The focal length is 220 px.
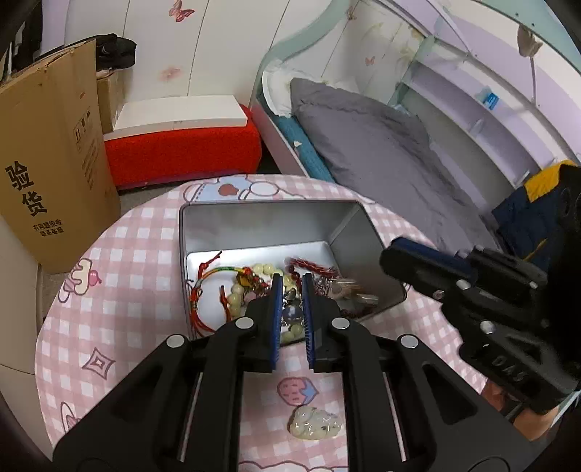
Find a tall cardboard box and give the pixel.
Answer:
[47, 156]

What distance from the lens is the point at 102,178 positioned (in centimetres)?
60.4

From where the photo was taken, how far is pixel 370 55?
1.136 m

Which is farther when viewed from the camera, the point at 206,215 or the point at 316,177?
the point at 316,177

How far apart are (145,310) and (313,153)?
32.44 inches

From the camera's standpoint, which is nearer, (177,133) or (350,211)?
(350,211)

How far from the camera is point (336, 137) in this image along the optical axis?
85.9 cm

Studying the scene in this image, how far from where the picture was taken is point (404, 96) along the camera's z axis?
1498 millimetres

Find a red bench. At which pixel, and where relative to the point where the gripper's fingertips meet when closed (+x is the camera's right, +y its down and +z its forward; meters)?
(182,149), offset (-0.489, -0.366, 0.745)

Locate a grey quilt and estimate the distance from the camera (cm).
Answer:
[381, 153], 90.6 cm

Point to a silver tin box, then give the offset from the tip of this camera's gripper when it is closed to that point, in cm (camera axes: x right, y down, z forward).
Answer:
(254, 222), offset (-2.7, -3.6, 3.5)

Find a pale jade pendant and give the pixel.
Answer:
(315, 425)

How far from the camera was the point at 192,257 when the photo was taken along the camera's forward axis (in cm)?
17.3

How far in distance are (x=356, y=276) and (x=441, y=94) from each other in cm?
172.8

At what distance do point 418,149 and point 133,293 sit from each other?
1.398 m

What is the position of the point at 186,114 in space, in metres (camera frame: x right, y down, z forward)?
(-0.482, -0.495, 0.853)

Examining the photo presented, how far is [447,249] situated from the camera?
2.168 ft

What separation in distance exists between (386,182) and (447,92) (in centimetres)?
114.7

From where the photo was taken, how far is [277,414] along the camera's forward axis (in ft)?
0.395

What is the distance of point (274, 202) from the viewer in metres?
0.154

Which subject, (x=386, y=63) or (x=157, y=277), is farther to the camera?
(x=386, y=63)

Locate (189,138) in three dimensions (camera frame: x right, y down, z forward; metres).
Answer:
(-0.447, -0.368, 0.852)
